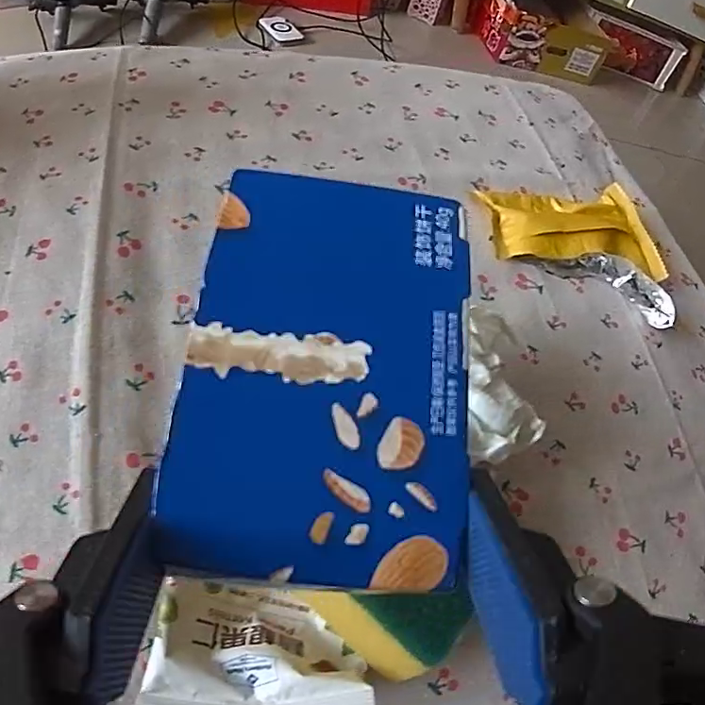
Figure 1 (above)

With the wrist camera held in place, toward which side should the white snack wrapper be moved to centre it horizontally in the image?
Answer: right
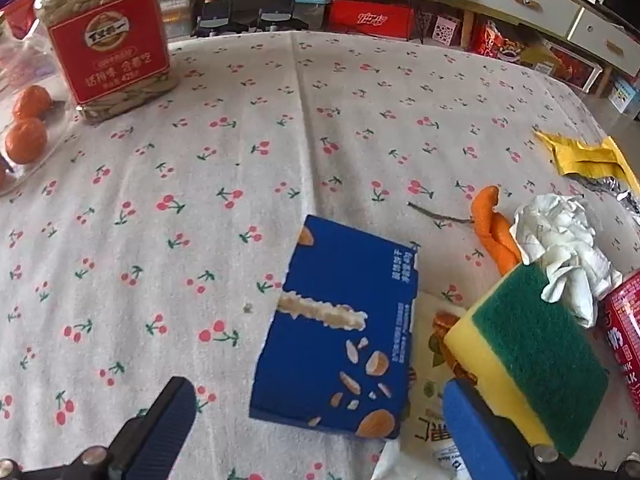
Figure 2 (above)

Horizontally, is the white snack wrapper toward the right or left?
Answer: right
